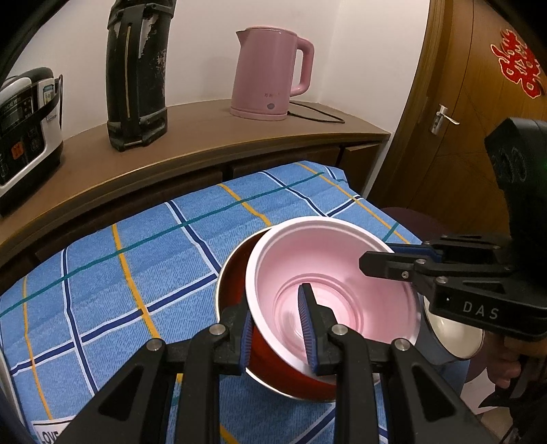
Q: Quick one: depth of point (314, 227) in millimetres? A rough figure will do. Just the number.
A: 151
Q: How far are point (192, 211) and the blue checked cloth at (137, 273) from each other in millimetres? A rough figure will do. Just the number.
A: 101
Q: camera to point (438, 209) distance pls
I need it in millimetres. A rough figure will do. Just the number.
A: 760
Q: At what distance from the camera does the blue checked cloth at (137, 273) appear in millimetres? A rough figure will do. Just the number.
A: 163
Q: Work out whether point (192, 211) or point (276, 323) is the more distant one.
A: point (192, 211)
